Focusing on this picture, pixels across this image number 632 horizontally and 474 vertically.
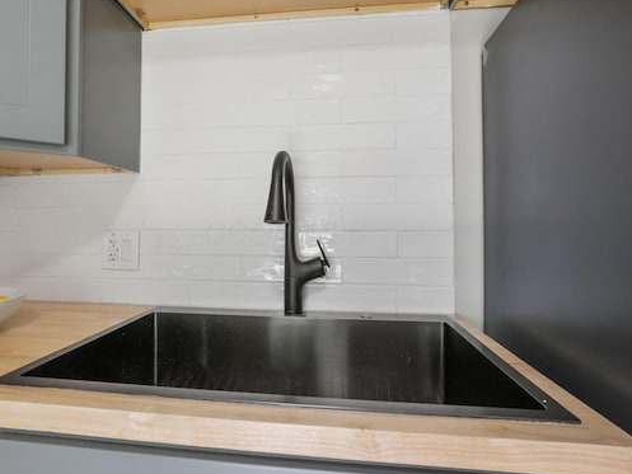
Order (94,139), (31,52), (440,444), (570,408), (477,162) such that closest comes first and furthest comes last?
1. (440,444)
2. (570,408)
3. (31,52)
4. (94,139)
5. (477,162)

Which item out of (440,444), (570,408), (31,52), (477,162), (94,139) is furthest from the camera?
(477,162)

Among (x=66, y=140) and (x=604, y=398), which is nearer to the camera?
(x=604, y=398)

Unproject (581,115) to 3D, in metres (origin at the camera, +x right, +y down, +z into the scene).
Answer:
(0.44, -0.21, 0.67)

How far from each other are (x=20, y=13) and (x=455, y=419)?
1139mm

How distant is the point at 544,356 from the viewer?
2.59 feet

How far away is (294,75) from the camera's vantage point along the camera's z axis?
3.64 feet

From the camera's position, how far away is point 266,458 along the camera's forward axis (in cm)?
50

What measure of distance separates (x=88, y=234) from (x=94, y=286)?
0.55 ft

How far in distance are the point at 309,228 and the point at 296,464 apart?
2.29 ft

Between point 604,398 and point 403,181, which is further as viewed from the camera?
point 403,181

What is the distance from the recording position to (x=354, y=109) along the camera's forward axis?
110 cm

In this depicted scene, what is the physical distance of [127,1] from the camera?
3.35 feet

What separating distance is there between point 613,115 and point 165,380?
1.11 metres

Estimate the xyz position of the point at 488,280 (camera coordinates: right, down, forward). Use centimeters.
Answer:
(46, 12, 107)

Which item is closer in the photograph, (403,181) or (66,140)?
(66,140)

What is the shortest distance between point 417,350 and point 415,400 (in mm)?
122

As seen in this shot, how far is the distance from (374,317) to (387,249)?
0.20 meters

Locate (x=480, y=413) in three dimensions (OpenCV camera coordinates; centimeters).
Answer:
(22, 24, 54)

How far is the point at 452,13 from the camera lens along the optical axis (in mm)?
1098

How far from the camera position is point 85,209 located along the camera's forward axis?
1.15m

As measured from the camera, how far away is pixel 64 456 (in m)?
0.50

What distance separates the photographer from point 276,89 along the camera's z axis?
111 centimetres
